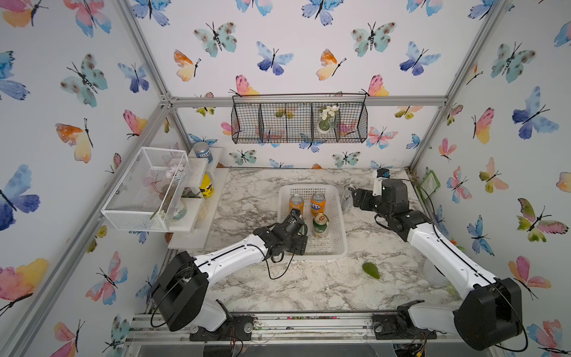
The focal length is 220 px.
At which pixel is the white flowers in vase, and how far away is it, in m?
(323, 125), 0.974 m
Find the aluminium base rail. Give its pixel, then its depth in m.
(399, 325), 0.679 m
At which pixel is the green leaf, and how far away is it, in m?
(369, 267), 0.878 m
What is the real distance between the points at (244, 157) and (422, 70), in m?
0.90
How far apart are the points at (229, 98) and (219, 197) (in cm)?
45.9
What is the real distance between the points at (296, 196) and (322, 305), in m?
0.43
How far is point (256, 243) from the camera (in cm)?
57.2
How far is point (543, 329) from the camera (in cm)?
60.1
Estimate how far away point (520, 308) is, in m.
0.41
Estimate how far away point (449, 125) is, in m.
0.98
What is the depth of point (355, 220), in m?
1.03
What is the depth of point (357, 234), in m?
0.99
